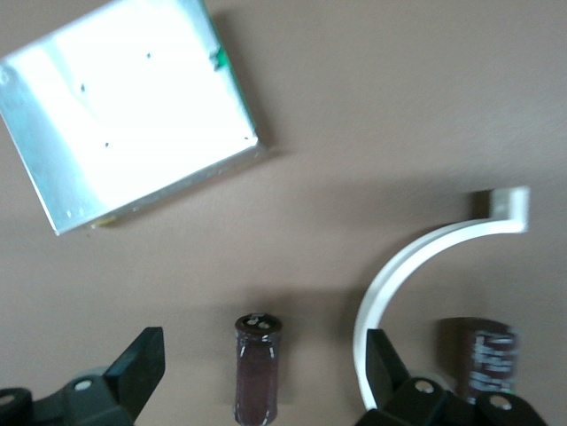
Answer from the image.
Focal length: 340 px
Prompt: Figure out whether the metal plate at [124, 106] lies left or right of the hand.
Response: Looks like left.

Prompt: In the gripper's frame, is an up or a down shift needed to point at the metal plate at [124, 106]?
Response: It's up.

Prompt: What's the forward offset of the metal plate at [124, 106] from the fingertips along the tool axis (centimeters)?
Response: 3.2 centimeters from the fingertips.

